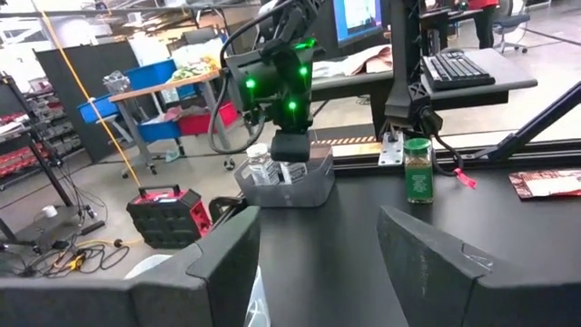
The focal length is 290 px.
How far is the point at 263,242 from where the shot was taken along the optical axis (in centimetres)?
52.3

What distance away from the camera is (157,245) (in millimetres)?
2142

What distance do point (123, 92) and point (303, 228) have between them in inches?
133.40

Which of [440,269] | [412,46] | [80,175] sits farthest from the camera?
[80,175]

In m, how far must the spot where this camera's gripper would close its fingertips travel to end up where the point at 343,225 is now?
0.42

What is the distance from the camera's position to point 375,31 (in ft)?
3.57

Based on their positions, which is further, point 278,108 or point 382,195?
point 382,195

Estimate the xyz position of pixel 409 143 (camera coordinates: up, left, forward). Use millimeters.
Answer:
(39, -197, 496)

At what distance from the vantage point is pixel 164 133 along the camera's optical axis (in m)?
3.45

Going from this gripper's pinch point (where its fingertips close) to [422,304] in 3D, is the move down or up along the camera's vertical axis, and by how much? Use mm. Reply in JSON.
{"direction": "down", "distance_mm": 17}

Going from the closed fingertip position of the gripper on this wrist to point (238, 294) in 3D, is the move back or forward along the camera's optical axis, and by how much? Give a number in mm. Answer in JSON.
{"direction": "back", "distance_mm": 32}

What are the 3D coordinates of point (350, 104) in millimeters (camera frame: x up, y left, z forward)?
(882, -832, 4238)

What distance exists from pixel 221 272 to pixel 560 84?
4.01 metres

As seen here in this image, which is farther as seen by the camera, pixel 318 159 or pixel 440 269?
pixel 318 159

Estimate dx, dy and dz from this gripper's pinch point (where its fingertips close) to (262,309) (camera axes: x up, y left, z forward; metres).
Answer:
(-0.151, 0.046, 0.238)

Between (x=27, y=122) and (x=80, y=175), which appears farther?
(x=80, y=175)

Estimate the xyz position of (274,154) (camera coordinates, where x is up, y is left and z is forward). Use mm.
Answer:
(17, 28, 454)

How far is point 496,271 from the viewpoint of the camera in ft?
0.20

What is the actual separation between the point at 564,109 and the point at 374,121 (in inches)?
21.36

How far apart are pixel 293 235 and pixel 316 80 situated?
0.67 meters

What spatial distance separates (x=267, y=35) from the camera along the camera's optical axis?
42.8 cm

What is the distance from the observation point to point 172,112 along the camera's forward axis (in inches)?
138.77

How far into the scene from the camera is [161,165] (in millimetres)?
3887

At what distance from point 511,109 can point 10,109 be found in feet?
14.55

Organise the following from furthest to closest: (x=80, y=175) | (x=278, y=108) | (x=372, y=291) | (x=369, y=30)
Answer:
1. (x=80, y=175)
2. (x=369, y=30)
3. (x=278, y=108)
4. (x=372, y=291)

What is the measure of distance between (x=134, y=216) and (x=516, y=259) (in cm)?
220.2

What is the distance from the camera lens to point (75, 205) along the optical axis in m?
3.08
